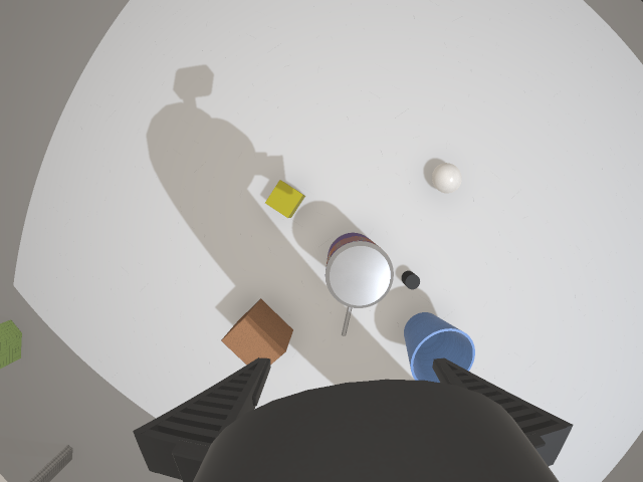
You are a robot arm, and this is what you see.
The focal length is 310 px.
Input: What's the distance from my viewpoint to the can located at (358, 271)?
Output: It's about 0.289 metres away.
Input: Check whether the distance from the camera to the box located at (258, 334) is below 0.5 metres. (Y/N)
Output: Y
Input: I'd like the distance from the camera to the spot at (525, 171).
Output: 0.388 metres or so.
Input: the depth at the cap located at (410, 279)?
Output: About 0.384 metres.
